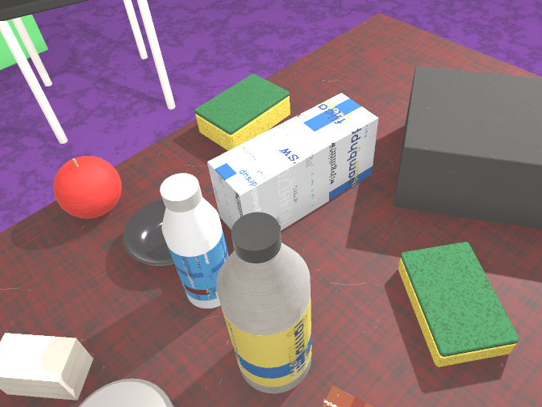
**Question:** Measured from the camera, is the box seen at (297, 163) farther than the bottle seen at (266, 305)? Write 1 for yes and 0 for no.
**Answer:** 1

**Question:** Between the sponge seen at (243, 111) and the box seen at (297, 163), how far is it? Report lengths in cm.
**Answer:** 16.9

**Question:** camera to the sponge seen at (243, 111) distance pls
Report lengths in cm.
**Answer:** 60.1

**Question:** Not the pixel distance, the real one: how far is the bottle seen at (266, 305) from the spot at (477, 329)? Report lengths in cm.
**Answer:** 20.4

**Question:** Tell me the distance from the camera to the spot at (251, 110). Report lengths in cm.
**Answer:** 60.2

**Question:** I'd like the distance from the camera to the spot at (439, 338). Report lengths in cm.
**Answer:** 39.3

